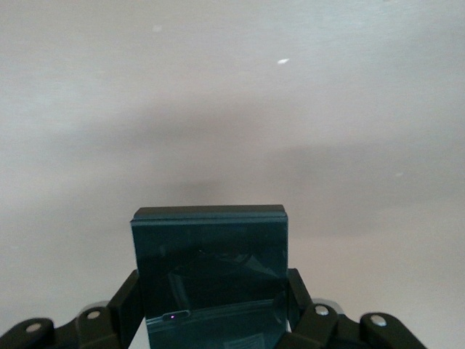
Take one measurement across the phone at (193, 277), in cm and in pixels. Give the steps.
True size ≈ 7.2 cm
Endpoints: (139, 277), (287, 277)
Size in the image = 287 − 139 = 148 px
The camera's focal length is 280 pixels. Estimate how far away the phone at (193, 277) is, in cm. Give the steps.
Distance from the camera = focal length × true size ÷ size in the image = 280 × 7.2 ÷ 148 = 13.6 cm
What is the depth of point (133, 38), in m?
0.215
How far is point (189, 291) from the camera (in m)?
0.137
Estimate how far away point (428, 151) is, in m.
0.233
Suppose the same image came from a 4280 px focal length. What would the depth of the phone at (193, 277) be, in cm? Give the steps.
Distance from the camera = focal length × true size ÷ size in the image = 4280 × 7.2 ÷ 148 = 208.2 cm
